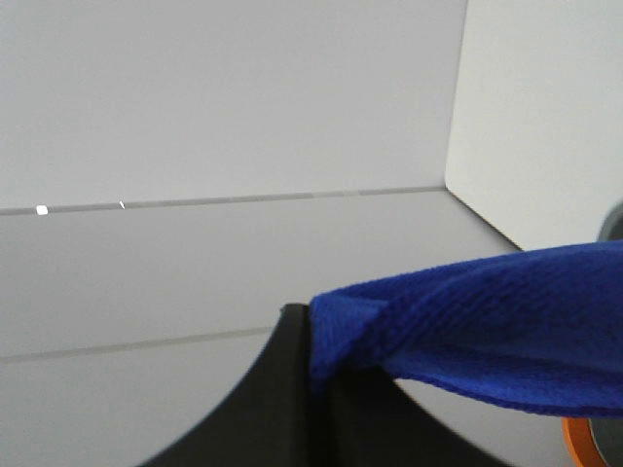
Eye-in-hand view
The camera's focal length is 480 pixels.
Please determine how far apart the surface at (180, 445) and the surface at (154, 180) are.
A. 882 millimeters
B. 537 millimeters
A.
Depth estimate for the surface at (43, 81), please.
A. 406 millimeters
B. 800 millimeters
B.
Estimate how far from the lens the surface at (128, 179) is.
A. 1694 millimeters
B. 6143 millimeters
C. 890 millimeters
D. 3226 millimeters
C.
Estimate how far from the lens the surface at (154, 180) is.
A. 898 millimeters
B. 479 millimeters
A.
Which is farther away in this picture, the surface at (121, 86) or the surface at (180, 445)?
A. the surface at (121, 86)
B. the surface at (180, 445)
A.
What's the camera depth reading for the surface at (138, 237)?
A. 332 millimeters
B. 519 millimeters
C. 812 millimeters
C.
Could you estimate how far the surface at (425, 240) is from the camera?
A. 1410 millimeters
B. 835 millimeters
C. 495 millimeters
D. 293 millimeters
B.
